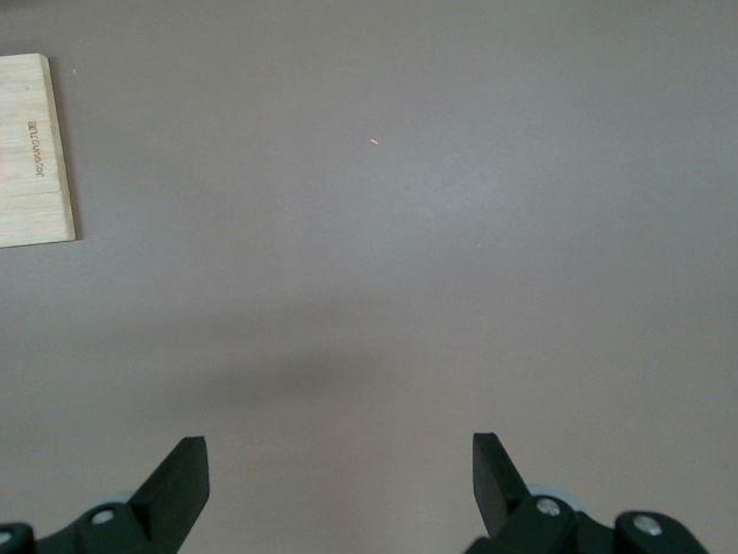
Can you tell how far the spot at pixel x=567, y=393 is from the camera? Answer: 24.4 inches
Can you tell how far the spot at pixel x=603, y=175 is from the camera? Answer: 23.4 inches
Can you tell how far the spot at pixel x=84, y=100 is from the camera? Answer: 23.2 inches
Can you tell how far the spot at pixel x=458, y=446 is from the camera? Answer: 24.7 inches
Can you tell how far the spot at pixel x=196, y=292 is from the camera? Answer: 24.0 inches
Can you tell how far the spot at pixel x=185, y=340 is from the camera? Answer: 24.3 inches
How far is it from the spot at pixel x=196, y=292 over to the spot at pixel x=567, y=393? Answer: 20.8 inches
